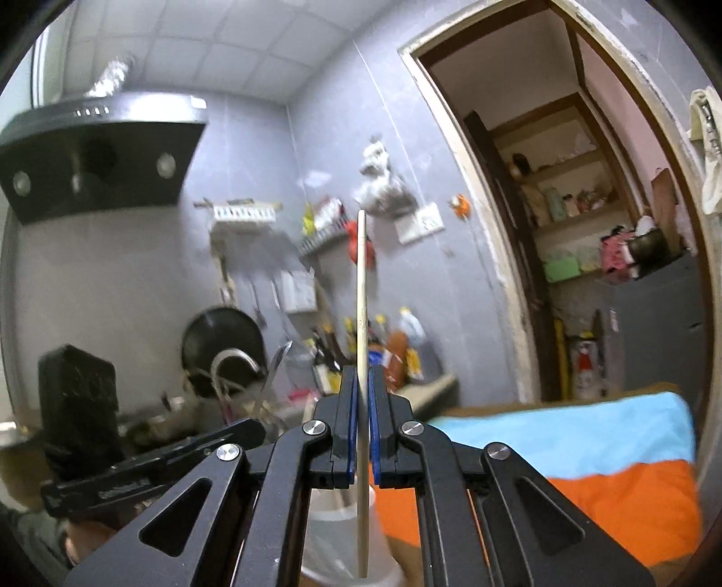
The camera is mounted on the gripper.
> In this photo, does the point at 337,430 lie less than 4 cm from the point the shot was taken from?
Nope.
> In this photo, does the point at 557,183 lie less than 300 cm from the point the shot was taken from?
Yep.
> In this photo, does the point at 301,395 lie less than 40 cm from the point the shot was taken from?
Nope.
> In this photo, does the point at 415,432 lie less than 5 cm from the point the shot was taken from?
Nope.
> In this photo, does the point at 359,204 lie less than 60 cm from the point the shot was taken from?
Nope.
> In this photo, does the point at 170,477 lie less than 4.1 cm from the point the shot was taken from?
Nope.
